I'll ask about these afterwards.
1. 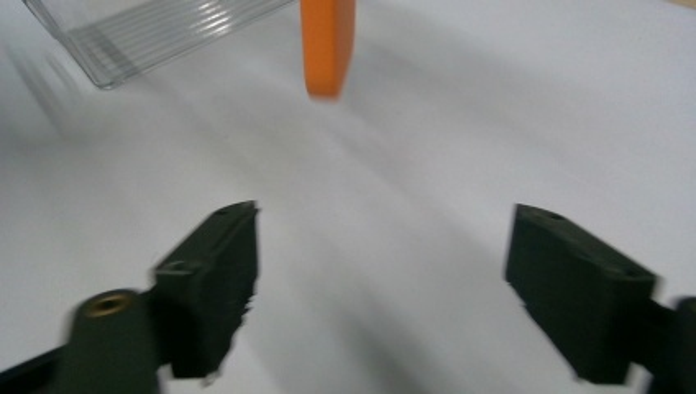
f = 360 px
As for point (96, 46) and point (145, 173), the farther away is point (96, 46).
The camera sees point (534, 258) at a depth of 8 cm.
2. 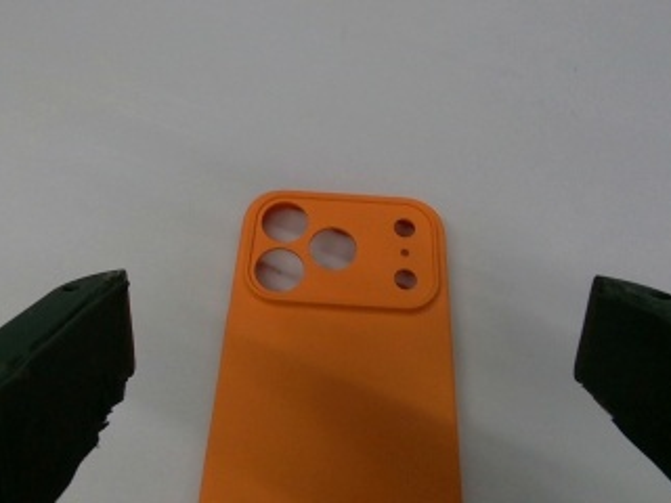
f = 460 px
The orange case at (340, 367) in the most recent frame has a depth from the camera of 15 cm.
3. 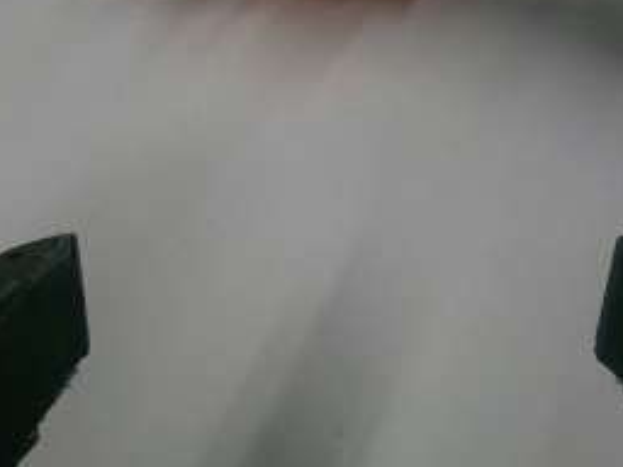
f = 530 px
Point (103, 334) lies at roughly 16 cm from the camera.
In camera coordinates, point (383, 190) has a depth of 21 cm.
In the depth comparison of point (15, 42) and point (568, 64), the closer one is point (15, 42).
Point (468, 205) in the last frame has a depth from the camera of 22 cm.
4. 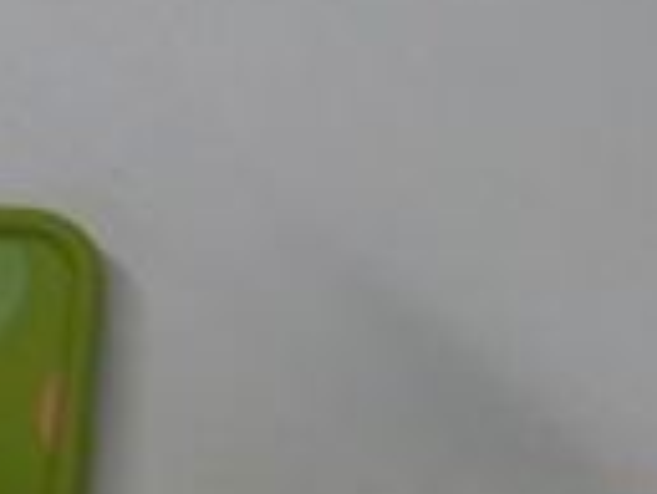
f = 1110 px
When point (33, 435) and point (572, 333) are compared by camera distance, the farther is point (572, 333).
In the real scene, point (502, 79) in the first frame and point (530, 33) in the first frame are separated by 6 cm, point to point.
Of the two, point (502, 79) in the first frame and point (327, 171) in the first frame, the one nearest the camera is point (327, 171) in the first frame.
